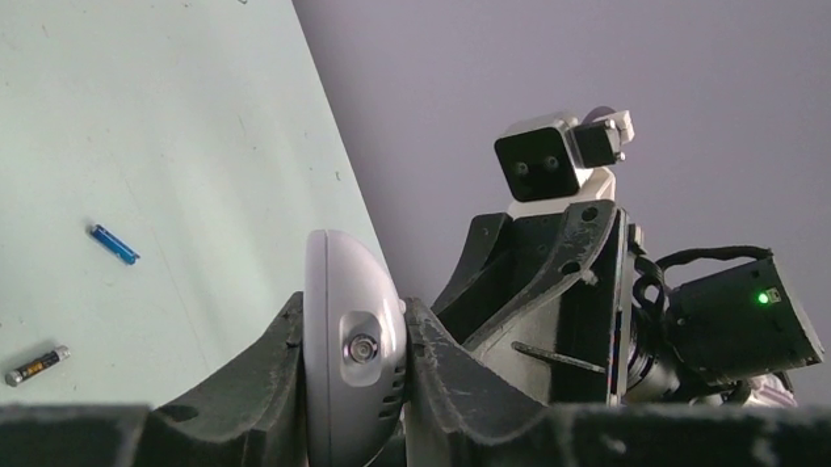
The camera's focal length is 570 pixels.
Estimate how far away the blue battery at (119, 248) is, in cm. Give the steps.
Real span ≈ 4.1 cm
Opposite edges: (94, 228), (135, 261)
Span in the image = sqrt((135 - 94)^2 + (261 - 228)^2) = 53 px
Distance = focal length * real span / span in the image = 570 * 4.1 / 53 = 44.1 cm
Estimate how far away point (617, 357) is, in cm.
24.0
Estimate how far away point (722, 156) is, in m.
0.742
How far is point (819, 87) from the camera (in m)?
0.690
